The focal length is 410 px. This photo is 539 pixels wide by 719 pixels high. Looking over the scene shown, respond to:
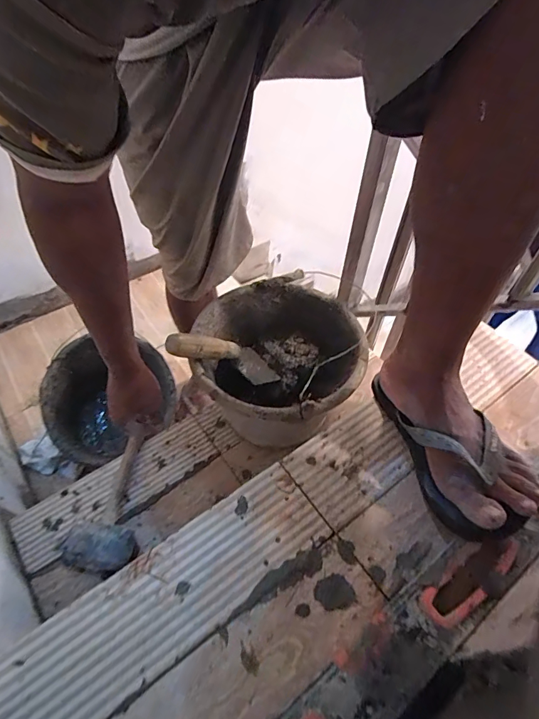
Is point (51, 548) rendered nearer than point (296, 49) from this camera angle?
No

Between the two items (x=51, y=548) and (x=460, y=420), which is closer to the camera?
(x=460, y=420)

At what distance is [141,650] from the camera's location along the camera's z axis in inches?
14.61

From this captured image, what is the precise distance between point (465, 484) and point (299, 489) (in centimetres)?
17.3

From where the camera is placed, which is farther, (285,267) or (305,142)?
(285,267)

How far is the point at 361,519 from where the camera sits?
17.68 inches

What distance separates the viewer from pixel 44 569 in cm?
62.0

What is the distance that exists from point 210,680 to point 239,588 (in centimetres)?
7.4

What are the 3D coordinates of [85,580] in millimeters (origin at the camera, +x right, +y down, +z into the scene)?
(-277, 333, 617)

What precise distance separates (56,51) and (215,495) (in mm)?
625

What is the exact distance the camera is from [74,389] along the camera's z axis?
0.964 meters

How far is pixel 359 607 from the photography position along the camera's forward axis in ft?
1.279

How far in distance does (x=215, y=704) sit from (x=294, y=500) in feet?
0.622

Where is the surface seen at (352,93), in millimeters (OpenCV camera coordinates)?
(178, -570, 878)

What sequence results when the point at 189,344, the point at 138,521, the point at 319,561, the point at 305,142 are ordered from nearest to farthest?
1. the point at 319,561
2. the point at 189,344
3. the point at 138,521
4. the point at 305,142

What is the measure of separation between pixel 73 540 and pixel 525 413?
65.3 centimetres

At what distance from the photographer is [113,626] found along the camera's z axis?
38.1cm

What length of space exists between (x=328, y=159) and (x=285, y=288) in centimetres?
57.0

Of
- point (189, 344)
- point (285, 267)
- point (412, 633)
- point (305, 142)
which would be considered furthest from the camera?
point (285, 267)

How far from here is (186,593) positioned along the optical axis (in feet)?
1.314

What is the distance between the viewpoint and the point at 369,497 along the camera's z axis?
1.519 ft

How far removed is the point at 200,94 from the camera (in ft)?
1.563

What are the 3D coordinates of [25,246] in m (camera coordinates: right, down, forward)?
(-0.704, -0.324, 1.181)
